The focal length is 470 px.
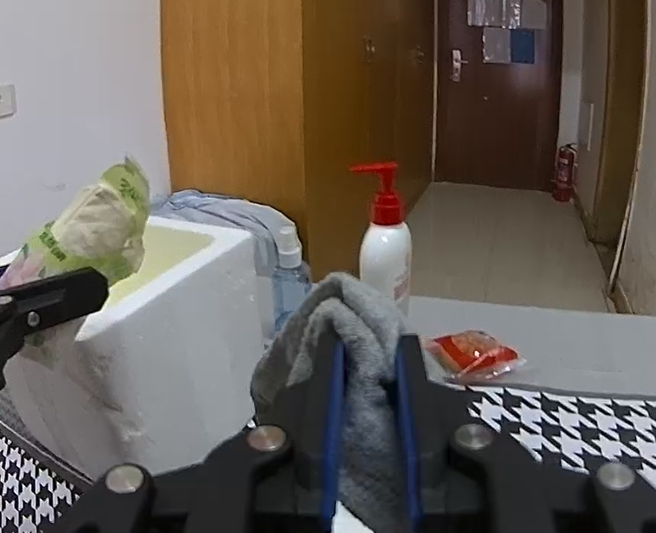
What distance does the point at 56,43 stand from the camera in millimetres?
1109

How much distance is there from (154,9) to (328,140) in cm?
83.3

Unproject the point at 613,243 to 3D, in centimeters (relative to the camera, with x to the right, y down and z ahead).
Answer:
(170.8, -11.1, 243.7)

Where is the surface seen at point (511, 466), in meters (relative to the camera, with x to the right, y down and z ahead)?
(0.030, 0.034, 0.069)

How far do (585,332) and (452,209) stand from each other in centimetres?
285.2

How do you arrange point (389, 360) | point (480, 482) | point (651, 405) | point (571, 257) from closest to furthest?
point (480, 482) → point (389, 360) → point (651, 405) → point (571, 257)

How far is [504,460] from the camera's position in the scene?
7.0 centimetres

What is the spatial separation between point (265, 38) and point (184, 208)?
0.658m

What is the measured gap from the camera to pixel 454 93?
3541 mm

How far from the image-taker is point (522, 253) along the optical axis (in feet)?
8.157

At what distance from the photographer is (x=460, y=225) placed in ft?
9.631

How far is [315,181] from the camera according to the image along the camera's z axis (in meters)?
1.616

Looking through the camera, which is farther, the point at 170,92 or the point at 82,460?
the point at 170,92

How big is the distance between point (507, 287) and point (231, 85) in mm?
1552

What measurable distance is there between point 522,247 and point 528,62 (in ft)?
5.609

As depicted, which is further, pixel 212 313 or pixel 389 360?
pixel 212 313

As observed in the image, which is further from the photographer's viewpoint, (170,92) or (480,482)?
(170,92)

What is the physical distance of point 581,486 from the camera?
6.5 cm

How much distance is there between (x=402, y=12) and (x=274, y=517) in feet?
9.213

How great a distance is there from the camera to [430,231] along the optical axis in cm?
286.0

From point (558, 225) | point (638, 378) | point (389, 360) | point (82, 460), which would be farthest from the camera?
point (558, 225)

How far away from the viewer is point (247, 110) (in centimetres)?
151.3

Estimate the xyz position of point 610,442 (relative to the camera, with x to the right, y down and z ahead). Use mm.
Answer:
(232, 155, 322)
